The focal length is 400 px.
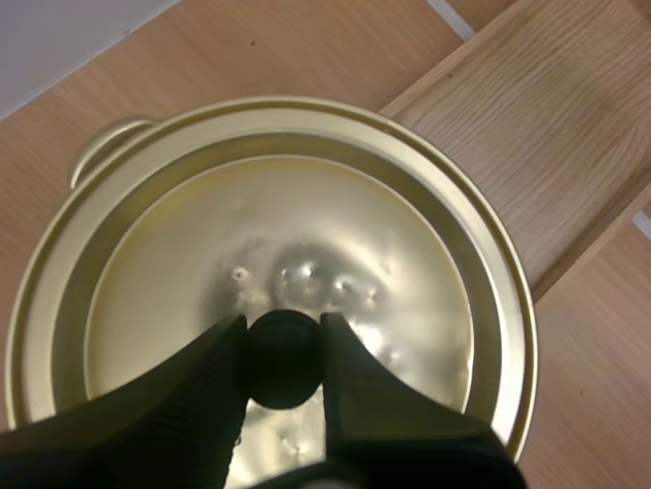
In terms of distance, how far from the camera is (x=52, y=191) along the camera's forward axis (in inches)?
9.33

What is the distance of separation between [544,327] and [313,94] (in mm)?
220

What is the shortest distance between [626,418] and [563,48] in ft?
0.86

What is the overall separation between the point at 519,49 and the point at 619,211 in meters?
0.13

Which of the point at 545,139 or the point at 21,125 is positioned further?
the point at 545,139

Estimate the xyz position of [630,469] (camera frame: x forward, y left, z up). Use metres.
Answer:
(0.255, -0.199, -0.147)

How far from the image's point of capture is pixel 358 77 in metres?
0.27

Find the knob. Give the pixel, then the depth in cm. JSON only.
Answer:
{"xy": [282, 360], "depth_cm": 11.7}

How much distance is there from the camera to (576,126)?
0.918 feet

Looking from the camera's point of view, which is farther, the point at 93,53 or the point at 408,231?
the point at 93,53

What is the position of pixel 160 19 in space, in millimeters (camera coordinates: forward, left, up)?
(260, 107, 147)

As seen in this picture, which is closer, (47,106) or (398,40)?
(47,106)

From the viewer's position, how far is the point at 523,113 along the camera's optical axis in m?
0.28

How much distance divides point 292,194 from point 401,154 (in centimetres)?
4.4

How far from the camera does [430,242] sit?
15.5cm

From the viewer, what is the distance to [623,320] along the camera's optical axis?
27.1 cm

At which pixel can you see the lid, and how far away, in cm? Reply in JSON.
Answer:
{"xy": [304, 225], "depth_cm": 15.2}

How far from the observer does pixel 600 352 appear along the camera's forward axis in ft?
0.87

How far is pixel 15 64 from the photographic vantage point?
237mm
